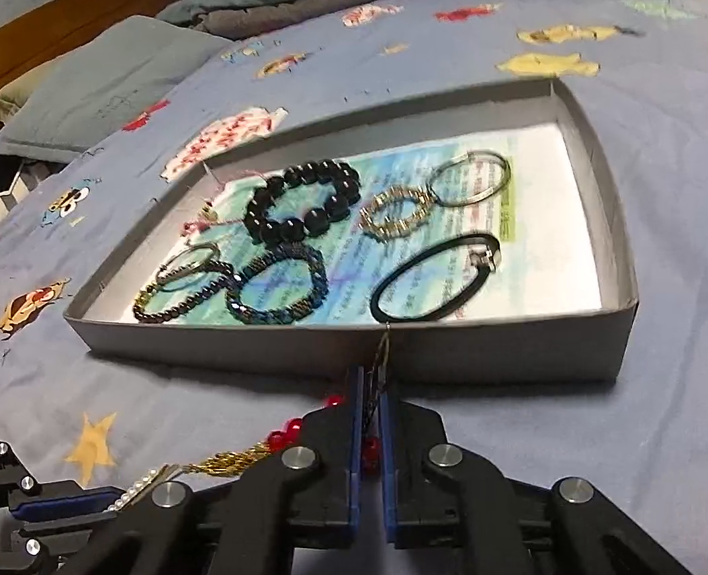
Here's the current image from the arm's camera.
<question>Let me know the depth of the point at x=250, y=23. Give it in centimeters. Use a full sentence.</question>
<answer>The point at x=250, y=23 is at a depth of 105.3 cm.</answer>
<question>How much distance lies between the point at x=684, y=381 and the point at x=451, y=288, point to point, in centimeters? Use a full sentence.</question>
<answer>The distance from the point at x=684, y=381 to the point at x=451, y=288 is 10.0 cm.</answer>
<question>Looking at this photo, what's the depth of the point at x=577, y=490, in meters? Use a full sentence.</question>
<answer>From the lens, the point at x=577, y=490 is about 0.065 m away.</answer>
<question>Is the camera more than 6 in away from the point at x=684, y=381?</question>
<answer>no</answer>
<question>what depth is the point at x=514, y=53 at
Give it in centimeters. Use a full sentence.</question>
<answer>The point at x=514, y=53 lies at roughly 36.0 cm from the camera.</answer>
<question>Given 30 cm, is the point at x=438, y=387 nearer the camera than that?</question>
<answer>yes</answer>
